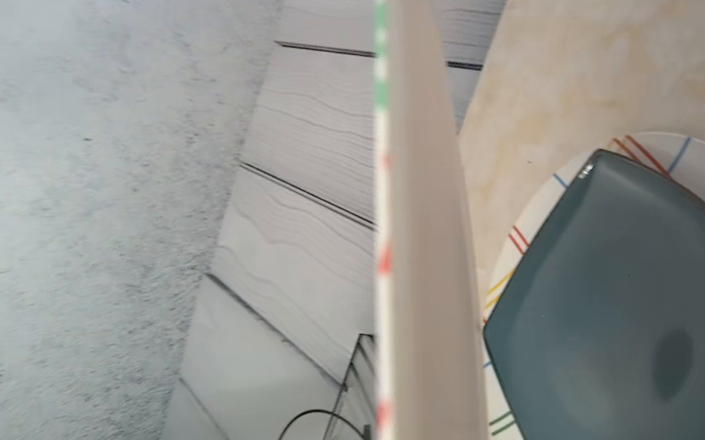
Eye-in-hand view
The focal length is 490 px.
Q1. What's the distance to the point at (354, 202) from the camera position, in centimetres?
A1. 59.1cm.

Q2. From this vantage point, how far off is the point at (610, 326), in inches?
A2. 11.2in.

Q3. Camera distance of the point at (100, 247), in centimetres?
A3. 53.7cm.

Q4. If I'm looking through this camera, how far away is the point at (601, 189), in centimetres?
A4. 29.9cm.

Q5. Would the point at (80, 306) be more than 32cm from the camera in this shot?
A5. Yes.

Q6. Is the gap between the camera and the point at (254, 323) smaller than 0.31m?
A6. No.

